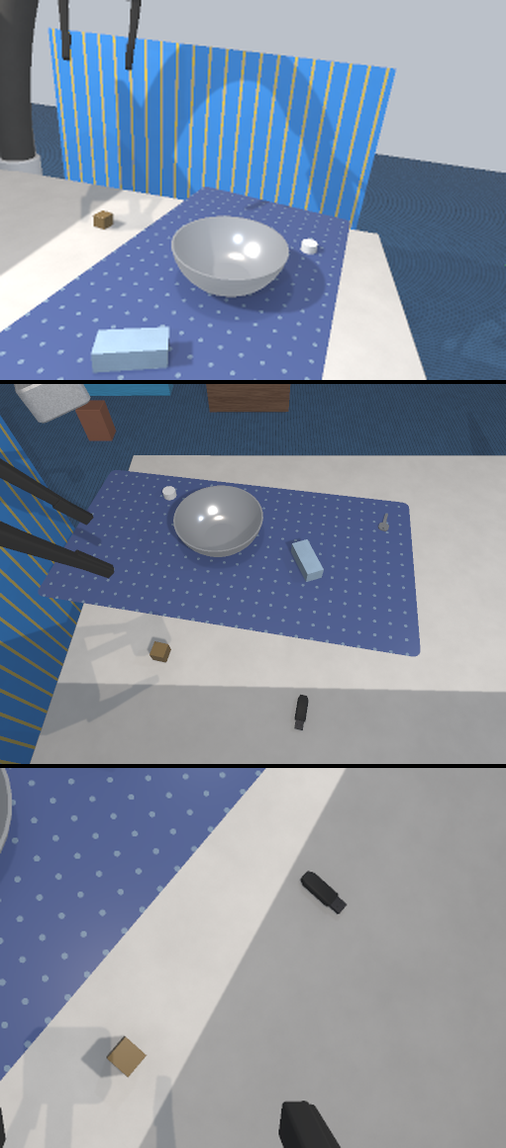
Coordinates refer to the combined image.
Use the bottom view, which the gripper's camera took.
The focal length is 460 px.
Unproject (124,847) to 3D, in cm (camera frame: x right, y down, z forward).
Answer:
(-12.0, -10.2, 40.5)

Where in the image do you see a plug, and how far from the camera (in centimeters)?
(322, 892), 45.2 centimeters

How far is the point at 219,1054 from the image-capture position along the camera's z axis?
41.0 cm

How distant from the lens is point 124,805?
410 mm

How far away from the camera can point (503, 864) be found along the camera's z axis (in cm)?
52.7

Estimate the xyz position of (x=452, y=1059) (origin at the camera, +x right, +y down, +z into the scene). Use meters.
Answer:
(0.175, 0.093, 0.480)

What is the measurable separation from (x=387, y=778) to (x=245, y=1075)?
0.328m

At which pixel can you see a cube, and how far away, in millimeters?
(125, 1056), 361 millimeters

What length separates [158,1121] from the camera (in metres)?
0.386

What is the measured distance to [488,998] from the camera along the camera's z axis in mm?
500

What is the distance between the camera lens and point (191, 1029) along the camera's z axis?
40.4 centimetres

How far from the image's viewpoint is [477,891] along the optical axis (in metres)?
0.514

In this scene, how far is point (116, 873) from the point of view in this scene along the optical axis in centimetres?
39.9
